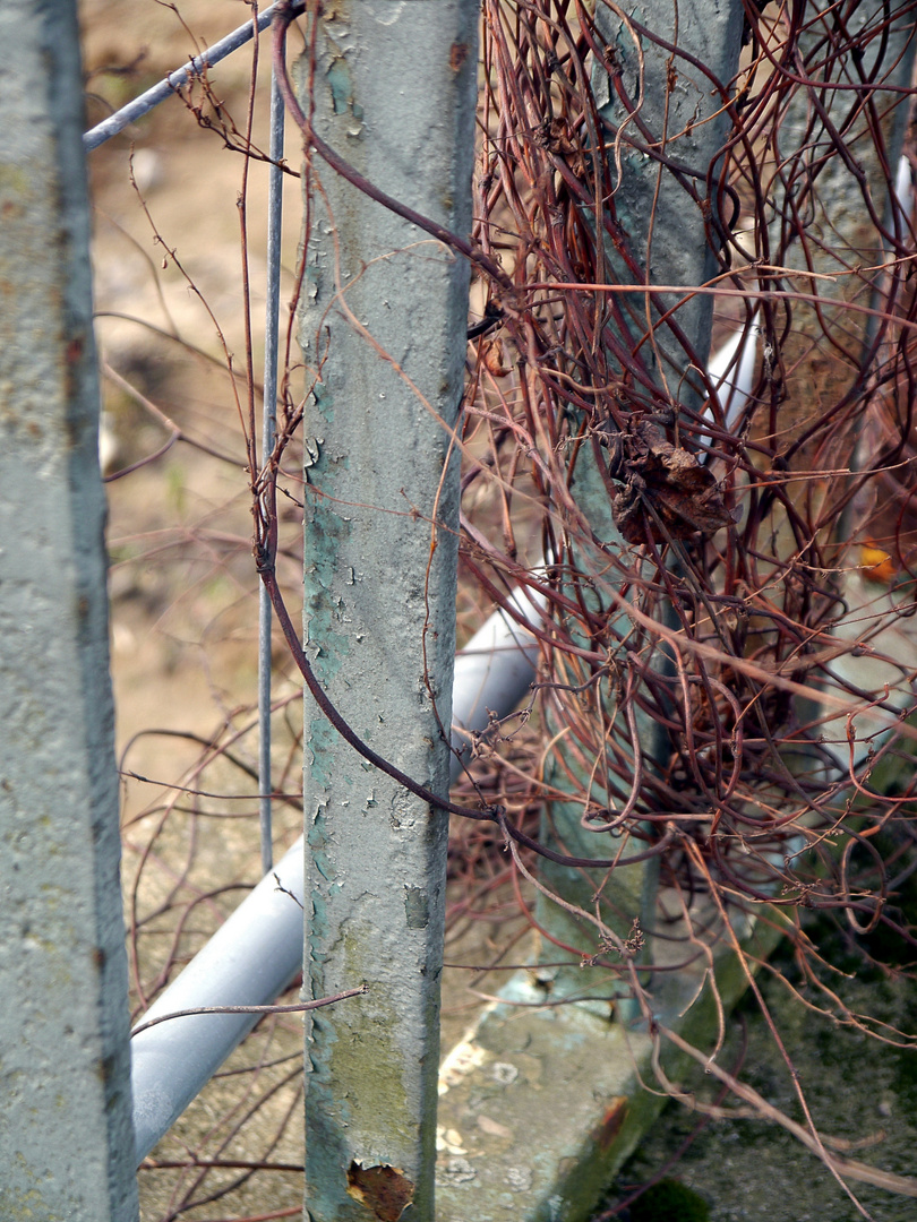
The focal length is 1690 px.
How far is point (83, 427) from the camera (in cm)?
56.3
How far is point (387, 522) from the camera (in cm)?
69.1
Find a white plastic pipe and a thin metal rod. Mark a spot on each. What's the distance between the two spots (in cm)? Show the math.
White plastic pipe: pixel (277, 915), depth ≈ 79.9 cm
Thin metal rod: pixel (271, 441), depth ≈ 72.4 cm
Gap in the image plane ≈ 21.7 cm
Depth gap = 79.9 - 72.4 = 7.5 cm
Total distance = sqrt(gap in the image plane^2 + depth gap^2) = sqrt(21.7^2 + 7.5^2) = 23.0 cm
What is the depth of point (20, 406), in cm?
56.0
